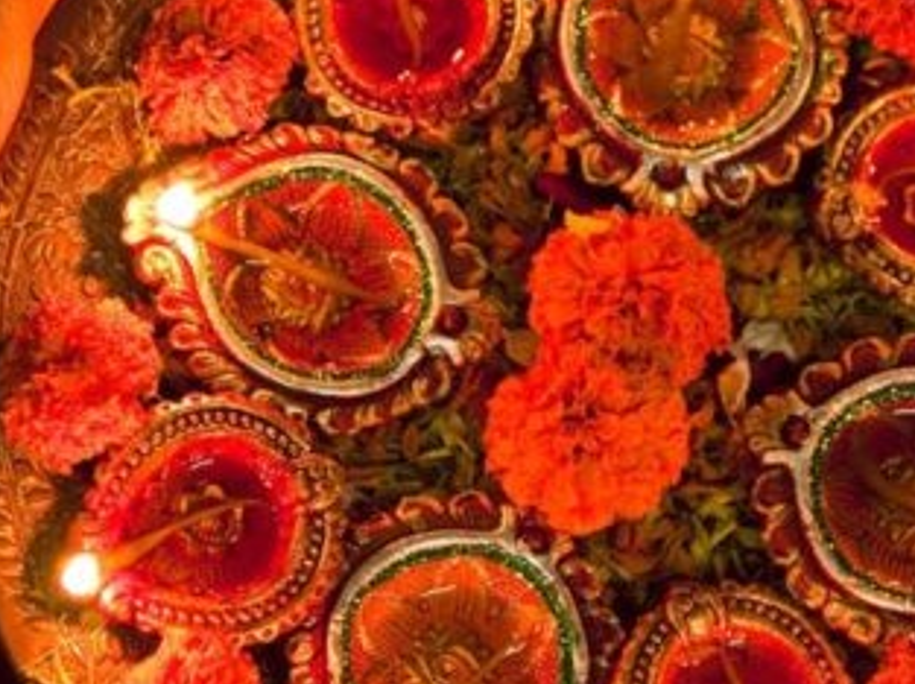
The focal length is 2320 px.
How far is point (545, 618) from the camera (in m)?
0.572
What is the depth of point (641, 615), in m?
0.572
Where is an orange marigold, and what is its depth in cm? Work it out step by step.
Position in the image: (632, 293)
Edges: (533, 261), (729, 323)
Apparent size = sqrt((729 - 533)^2 + (323 - 261)^2) = 206 px
Real size: about 5.0 cm
Distance = focal length * real size / apparent size = 2320 * 5.0 / 206 = 56.3 cm
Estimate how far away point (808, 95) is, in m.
0.581
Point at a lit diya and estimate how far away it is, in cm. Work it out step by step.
Position in the image: (314, 273)
Edges: (127, 206), (492, 340)
Apparent size = sqrt((492 - 127)^2 + (340 - 206)^2) = 389 px
Real size: about 9.7 cm
Distance = focal length * real size / apparent size = 2320 * 9.7 / 389 = 57.9 cm
